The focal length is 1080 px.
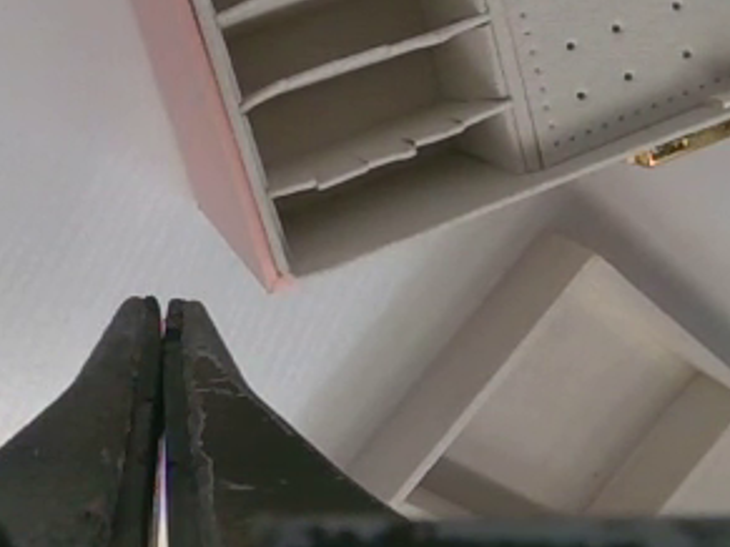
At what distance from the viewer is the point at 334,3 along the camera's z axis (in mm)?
248

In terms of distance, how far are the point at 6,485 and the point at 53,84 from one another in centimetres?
22.7

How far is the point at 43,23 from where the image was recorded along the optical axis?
284 millimetres

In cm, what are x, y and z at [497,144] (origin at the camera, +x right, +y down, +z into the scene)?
(3.0, -3.0, 25.8)

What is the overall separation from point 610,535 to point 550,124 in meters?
0.229

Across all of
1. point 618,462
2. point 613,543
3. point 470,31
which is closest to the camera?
point 613,543

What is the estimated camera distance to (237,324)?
0.331 metres

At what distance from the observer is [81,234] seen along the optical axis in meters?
0.305

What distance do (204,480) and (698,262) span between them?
1.065ft

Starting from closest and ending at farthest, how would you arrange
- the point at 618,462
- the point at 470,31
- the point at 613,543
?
the point at 613,543, the point at 470,31, the point at 618,462

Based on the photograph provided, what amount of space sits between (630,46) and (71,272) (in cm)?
16.2

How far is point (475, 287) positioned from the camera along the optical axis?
0.355 meters

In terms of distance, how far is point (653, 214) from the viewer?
373 mm

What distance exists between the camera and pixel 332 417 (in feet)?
1.154

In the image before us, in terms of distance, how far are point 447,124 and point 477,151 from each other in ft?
0.053

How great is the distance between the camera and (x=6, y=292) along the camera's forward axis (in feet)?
0.991

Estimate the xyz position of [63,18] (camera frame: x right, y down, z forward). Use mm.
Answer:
(-83, -70, 285)

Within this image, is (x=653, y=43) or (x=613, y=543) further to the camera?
(x=653, y=43)

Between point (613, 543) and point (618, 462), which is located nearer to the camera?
point (613, 543)

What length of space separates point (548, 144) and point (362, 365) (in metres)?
0.116

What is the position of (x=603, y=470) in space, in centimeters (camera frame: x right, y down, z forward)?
(7.8, 6.6, 39.1)

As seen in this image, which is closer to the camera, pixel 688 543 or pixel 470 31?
pixel 688 543

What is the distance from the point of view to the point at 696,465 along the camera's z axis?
374 millimetres
